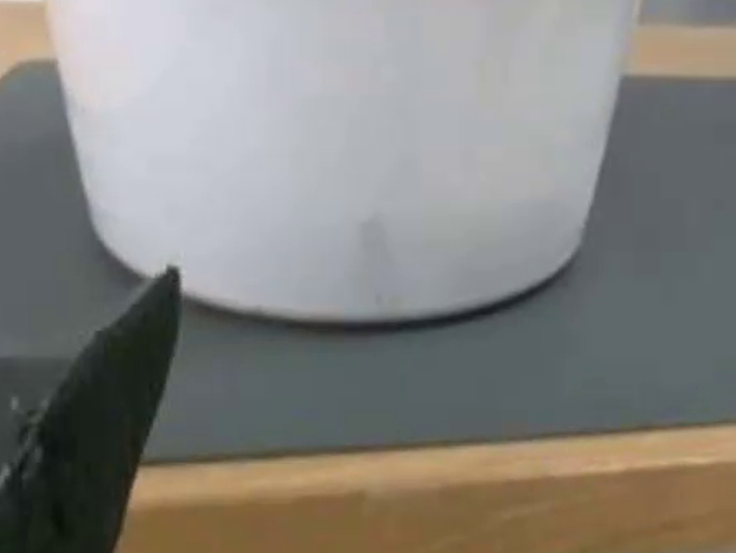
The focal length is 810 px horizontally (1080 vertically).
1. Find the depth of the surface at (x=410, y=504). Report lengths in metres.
~0.221 m
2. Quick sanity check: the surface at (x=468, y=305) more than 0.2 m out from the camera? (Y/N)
Y
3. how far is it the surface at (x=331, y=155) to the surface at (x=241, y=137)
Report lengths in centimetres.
~2.6 cm
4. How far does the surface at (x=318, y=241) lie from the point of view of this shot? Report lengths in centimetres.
~24.7 cm
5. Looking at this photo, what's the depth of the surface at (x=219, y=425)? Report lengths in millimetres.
~224 mm
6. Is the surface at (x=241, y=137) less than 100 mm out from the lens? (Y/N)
N
